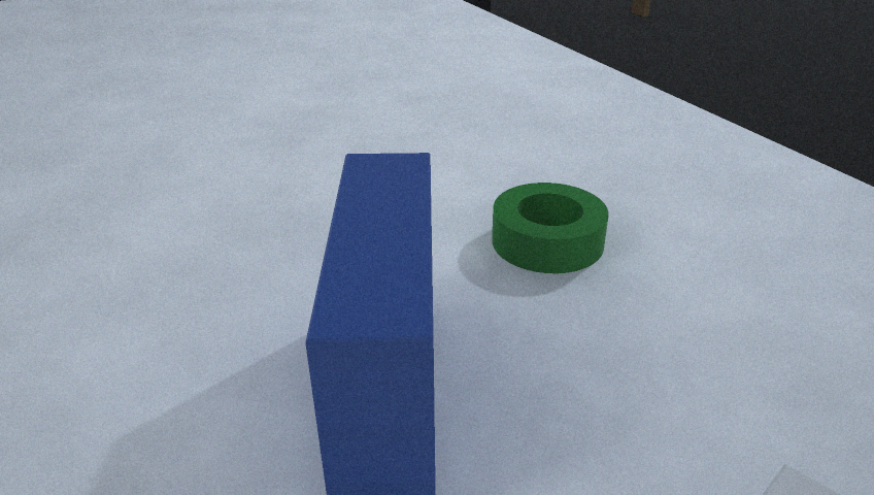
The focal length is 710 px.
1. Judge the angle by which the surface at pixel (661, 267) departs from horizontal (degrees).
0
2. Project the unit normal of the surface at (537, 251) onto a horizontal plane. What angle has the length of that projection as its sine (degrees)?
90
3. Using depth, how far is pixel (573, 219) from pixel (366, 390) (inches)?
7.8
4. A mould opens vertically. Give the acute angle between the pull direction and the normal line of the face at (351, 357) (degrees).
90
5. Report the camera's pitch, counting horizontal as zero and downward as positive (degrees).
33
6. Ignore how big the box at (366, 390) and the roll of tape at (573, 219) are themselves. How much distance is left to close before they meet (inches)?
1.9
